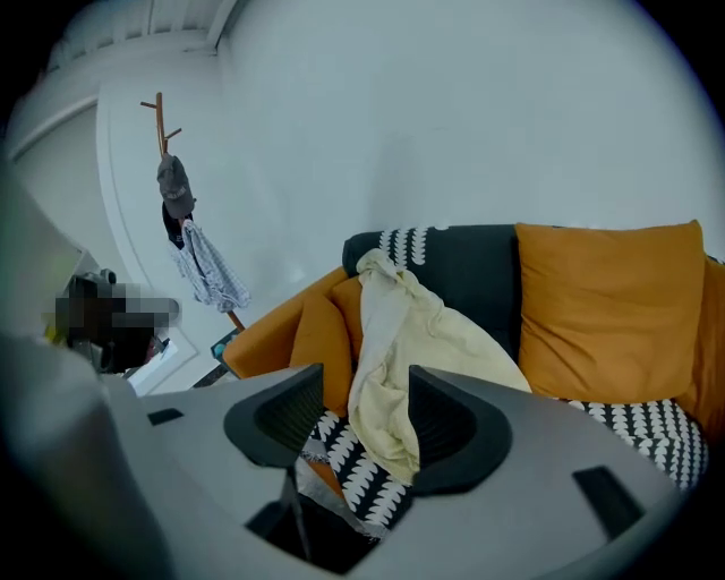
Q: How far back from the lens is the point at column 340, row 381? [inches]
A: approximately 13.5 in
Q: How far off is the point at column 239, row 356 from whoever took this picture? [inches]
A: approximately 16.7 in
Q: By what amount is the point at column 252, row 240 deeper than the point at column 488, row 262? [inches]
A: approximately 28.1 in
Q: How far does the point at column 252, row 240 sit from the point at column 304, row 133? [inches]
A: approximately 32.4 in
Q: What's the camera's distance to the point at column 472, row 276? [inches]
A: approximately 16.7 in
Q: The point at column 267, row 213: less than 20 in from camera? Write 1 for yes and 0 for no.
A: 0
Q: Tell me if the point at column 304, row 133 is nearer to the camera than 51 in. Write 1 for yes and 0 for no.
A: 1
